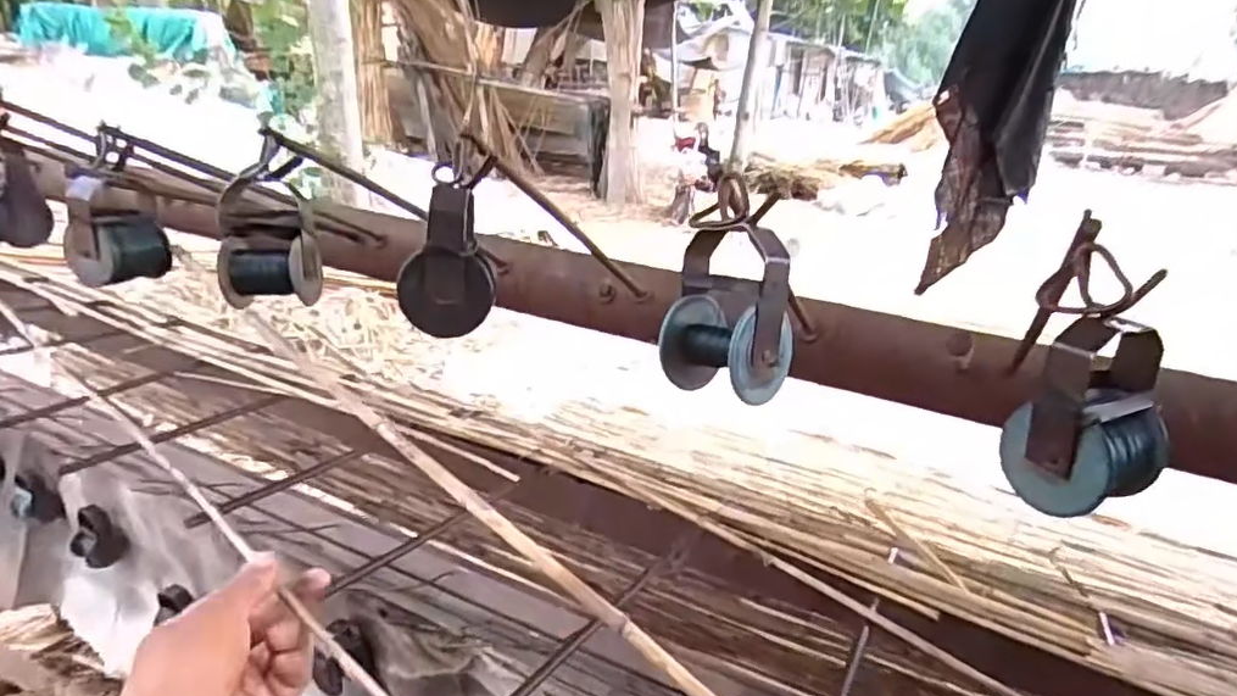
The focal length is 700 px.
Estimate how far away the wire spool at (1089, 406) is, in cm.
27.9
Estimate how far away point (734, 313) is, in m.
0.293
